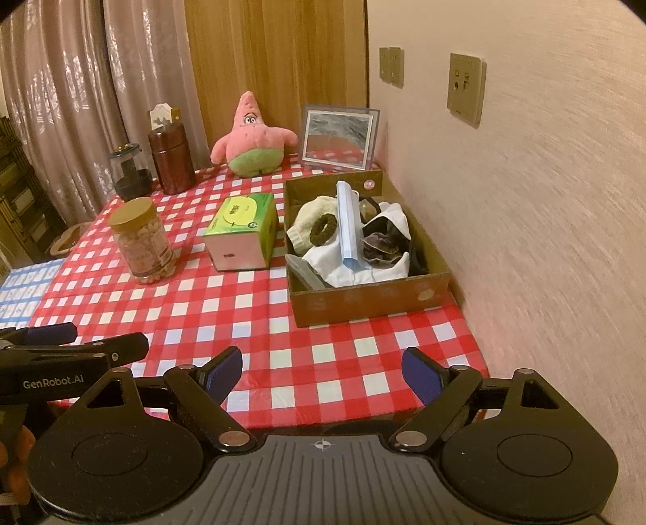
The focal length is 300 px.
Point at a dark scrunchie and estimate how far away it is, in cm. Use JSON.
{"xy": [323, 229], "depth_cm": 46.7}
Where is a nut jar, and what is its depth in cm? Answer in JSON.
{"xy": [141, 240], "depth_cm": 45.8}
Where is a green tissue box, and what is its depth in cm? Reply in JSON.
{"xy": [242, 230], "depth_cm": 45.4}
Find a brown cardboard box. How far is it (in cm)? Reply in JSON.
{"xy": [363, 301], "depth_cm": 39.3}
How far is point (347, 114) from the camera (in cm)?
69.0
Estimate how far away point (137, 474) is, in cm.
4.2
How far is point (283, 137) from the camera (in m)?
0.78
